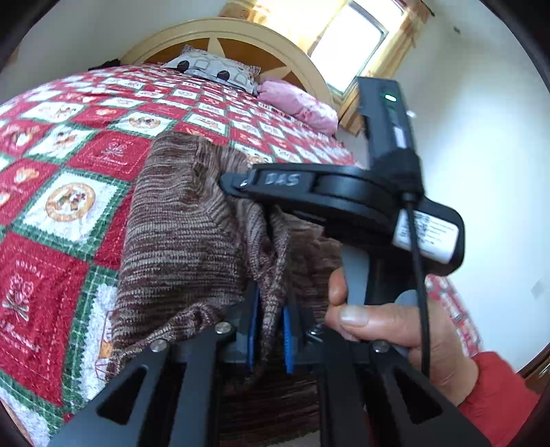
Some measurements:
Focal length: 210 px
(1) Measure the straight-line distance from the pink pillow near (299, 107) to the grey patterned pillow near (213, 69). Answer in cm. Format: JSON
Solution: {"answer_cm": 59.1}
(2) What distance is the brown knitted sweater near (179, 248) from the camera at? Answer in cm. Format: JSON
Solution: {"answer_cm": 11.2}
(3) Given 54 centimeters, is the grey patterned pillow near (213, 69) nearer the camera than that? Format: JSON
Solution: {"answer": false}
(4) Say whether pixel (270, 166) is located less than 17 centimeters from the camera that shot this. Format: JSON
Solution: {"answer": true}
(5) How much larger is the depth of pixel (229, 118) than that of pixel (362, 316)? Answer in cm. Format: JSON
Solution: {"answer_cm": 37.6}
(6) Tell me the distance from the camera to the pink pillow near (299, 107). Answer in cm. Format: JSON
Solution: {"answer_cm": 111.7}
(7) what depth is pixel (150, 284) at
Answer in cm. Format: JSON
Solution: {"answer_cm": 9.3}
(8) Depth to pixel (267, 186), please. Answer in cm. Format: JSON
Solution: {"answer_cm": 9.7}
